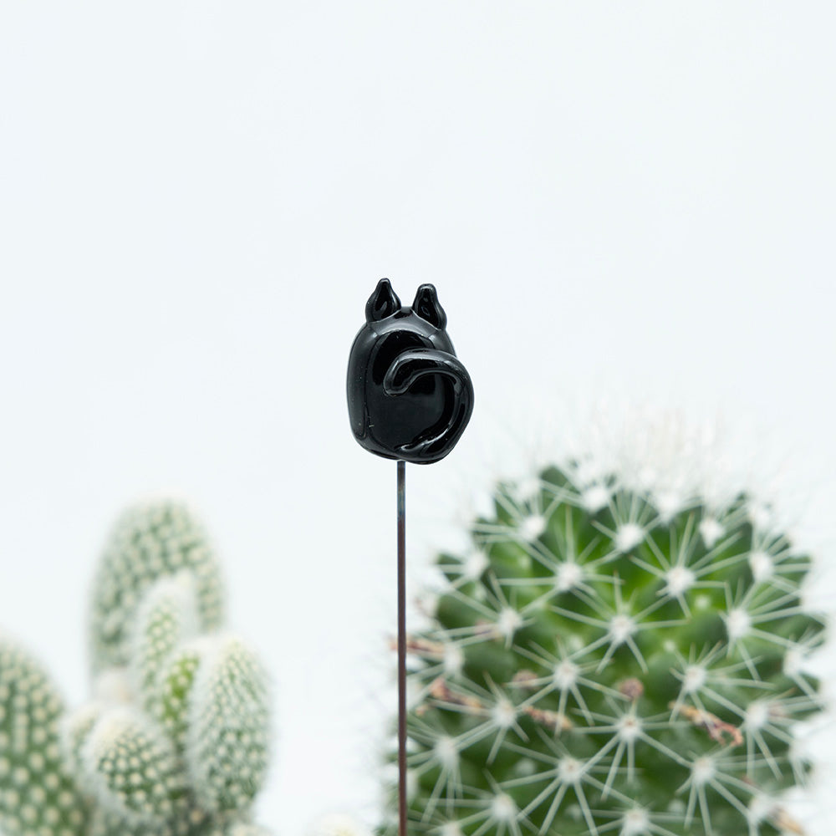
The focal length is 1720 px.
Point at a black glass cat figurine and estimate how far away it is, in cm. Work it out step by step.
Pixel: (407, 379)
Edges: (387, 278), (415, 462)
Span in pixels = √((415 − 387)² + (462 − 278)²) = 186 px
Actual span ≈ 1.9 cm
Depth = focal length × actual span ÷ span in pixels = 1720 × 1.9 ÷ 186 = 17.6 cm
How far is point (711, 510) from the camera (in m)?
0.210
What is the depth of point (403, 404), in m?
0.175
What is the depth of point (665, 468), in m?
0.213
